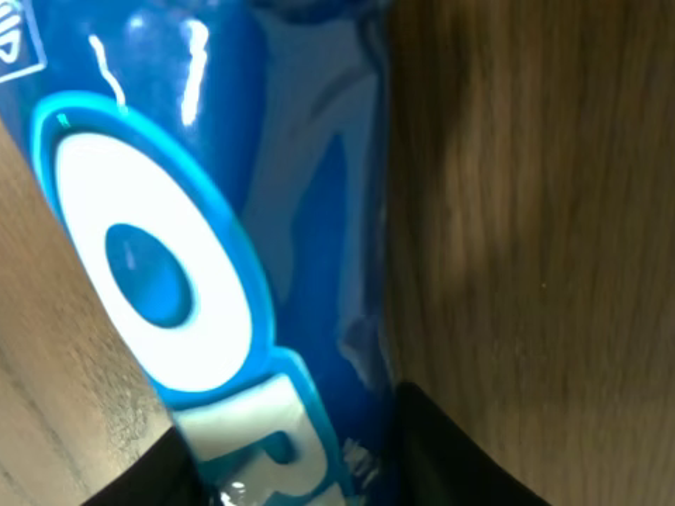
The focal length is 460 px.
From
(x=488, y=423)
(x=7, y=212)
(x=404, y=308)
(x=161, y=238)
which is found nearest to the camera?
(x=161, y=238)

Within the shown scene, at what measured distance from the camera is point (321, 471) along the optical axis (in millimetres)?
64

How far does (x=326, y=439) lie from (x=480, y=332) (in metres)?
0.059

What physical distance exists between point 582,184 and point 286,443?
0.073m

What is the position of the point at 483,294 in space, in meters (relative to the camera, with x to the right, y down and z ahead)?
(0.032, 0.009, 0.104)

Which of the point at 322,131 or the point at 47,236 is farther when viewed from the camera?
the point at 47,236

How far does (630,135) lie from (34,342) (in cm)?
13.1

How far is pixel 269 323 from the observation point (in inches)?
2.11

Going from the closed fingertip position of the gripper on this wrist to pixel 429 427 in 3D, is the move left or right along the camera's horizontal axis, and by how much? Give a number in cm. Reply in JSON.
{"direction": "right", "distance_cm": 2.1}

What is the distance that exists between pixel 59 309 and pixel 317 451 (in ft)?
0.225

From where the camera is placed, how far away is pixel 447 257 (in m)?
0.098

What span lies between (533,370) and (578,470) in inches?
2.01

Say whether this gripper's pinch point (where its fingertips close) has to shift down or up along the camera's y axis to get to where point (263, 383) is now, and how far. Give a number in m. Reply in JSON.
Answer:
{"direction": "up", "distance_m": 0.018}

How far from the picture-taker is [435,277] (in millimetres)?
100

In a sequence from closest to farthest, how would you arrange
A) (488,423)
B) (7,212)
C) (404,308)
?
(7,212)
(404,308)
(488,423)

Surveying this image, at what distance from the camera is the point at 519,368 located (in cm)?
11.8

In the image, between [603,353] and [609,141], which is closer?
[609,141]

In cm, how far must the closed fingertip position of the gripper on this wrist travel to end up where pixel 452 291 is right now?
4.2

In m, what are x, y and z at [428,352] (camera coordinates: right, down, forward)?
(0.022, 0.024, 0.112)

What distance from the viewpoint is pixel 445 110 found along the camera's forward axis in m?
0.081

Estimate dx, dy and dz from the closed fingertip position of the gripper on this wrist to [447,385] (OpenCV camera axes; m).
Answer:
(0.035, 0.000, 0.024)

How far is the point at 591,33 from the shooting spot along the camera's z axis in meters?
0.076

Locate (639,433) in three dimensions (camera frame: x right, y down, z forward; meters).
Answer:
(0.087, 0.052, 0.137)

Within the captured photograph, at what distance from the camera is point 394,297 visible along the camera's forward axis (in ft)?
0.335

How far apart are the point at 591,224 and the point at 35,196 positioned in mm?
110

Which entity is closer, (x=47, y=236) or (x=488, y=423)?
(x=47, y=236)

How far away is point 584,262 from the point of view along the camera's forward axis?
101 millimetres
